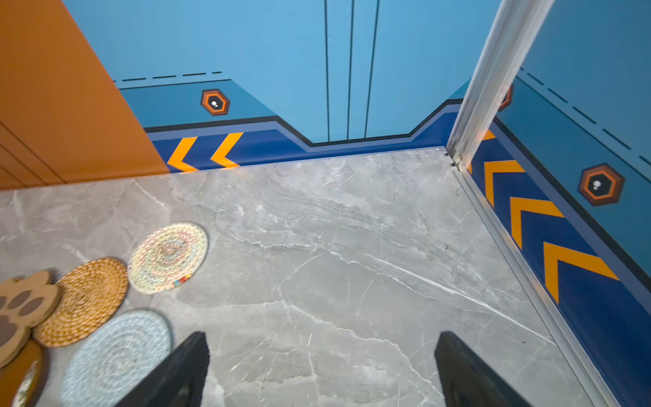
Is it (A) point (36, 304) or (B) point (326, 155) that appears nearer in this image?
(A) point (36, 304)

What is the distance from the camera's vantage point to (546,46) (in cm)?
33.1

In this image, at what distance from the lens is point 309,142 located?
1.605ft

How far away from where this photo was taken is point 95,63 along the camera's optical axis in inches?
13.86

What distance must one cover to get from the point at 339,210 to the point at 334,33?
0.809ft

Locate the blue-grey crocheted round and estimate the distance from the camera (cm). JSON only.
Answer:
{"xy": [113, 356], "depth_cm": 28.2}

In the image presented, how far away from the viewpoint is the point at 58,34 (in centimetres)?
32.5

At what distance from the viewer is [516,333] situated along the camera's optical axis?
289 mm

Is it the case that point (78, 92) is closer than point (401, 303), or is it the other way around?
point (401, 303)

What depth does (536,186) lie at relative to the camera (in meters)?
0.366

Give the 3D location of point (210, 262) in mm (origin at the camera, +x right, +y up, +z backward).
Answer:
(-164, -79, -356)

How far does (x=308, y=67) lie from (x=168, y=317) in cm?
38.2

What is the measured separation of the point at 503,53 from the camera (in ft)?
1.230

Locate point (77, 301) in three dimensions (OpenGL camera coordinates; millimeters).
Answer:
(-322, -120, -322)

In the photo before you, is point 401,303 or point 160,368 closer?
point 160,368

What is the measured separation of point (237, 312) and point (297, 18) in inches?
14.73

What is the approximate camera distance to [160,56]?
0.356m

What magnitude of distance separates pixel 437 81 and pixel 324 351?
432mm
